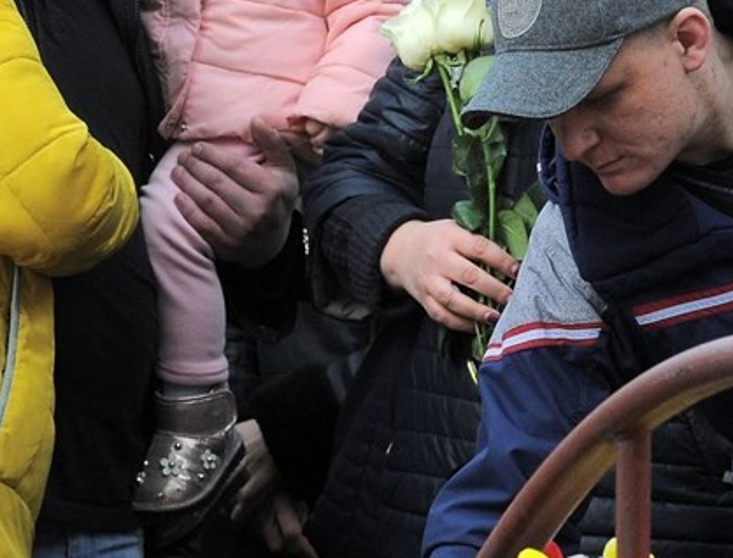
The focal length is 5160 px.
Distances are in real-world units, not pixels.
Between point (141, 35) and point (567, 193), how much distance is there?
5.68ft

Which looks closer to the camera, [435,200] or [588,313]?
[588,313]

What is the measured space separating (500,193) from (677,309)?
1.30m

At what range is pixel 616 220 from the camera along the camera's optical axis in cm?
615

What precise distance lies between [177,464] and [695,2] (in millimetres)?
1943

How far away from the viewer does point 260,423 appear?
8.67 meters

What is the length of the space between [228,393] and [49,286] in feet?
3.09

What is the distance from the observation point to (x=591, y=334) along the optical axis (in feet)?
20.6

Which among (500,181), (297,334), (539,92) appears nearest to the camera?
(539,92)

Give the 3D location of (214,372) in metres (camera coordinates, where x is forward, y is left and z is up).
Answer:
(7.89, 0.23, -0.14)

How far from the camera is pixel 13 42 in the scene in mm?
6856

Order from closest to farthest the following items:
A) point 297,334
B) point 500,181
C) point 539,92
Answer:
point 539,92 → point 500,181 → point 297,334

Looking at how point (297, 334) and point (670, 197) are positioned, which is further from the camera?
point (297, 334)

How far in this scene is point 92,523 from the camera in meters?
7.35

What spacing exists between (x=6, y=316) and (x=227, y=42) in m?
1.39

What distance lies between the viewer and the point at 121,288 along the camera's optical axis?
743 cm

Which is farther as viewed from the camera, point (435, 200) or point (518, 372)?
point (435, 200)

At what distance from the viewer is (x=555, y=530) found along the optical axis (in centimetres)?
492

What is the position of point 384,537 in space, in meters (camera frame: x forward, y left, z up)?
(7.67, -0.03, -0.38)

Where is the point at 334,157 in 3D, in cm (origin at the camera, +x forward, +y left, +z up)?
(782, 5, 18)

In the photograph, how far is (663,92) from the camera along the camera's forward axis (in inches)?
235

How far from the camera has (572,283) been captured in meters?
6.35

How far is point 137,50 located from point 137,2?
0.25m
